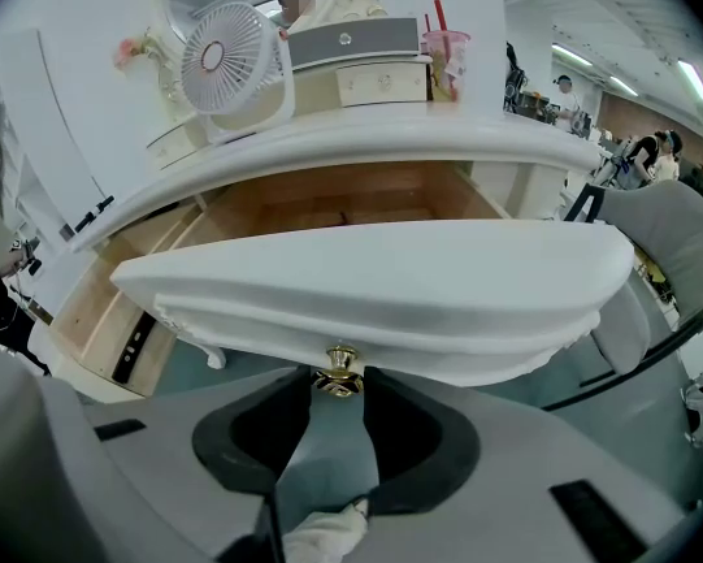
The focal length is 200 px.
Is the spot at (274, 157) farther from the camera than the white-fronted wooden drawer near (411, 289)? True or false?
true

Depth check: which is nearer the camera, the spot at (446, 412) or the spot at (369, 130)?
the spot at (446, 412)

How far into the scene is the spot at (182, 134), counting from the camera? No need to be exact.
312 millimetres

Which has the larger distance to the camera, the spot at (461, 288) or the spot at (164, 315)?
the spot at (164, 315)

